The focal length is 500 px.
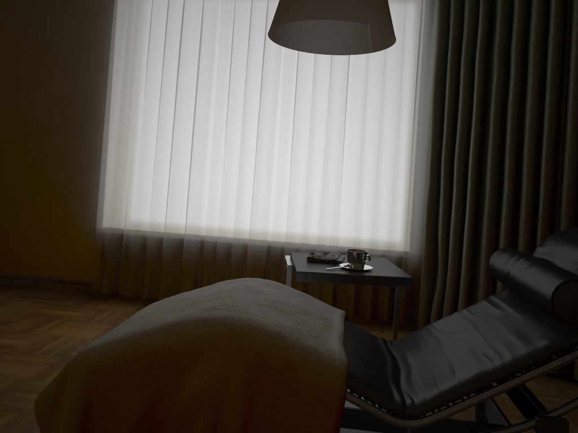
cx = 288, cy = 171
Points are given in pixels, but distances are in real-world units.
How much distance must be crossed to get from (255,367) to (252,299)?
281mm

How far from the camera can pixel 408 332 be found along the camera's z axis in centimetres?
305

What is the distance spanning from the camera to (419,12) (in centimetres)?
316

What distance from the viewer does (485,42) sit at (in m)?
2.78

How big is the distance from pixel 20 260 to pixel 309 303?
2.58 m

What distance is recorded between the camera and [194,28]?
3302 mm

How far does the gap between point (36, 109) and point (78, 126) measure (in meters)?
0.33

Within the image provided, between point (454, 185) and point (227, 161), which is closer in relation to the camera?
point (454, 185)

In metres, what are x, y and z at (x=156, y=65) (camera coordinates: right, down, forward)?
(-0.89, -0.71, 3.33)

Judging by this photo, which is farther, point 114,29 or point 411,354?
point 114,29

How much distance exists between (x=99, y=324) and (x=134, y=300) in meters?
0.54

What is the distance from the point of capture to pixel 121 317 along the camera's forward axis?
2.99 m

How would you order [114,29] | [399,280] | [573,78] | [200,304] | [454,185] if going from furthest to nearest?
[114,29]
[454,185]
[573,78]
[399,280]
[200,304]

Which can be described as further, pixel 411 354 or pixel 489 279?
pixel 489 279

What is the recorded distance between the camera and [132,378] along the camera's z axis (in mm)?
1392

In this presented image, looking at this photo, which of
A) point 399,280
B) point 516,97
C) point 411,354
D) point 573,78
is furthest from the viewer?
point 516,97

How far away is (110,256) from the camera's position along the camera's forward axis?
3320 millimetres

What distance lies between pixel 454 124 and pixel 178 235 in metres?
1.88

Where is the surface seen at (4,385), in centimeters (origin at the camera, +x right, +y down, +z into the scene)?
(-114, 86, 200)

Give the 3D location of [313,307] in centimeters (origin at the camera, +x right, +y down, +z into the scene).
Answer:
(9, 48, 178)

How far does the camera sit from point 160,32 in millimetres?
3338

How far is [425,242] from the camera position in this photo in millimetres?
3025

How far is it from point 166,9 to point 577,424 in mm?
3171
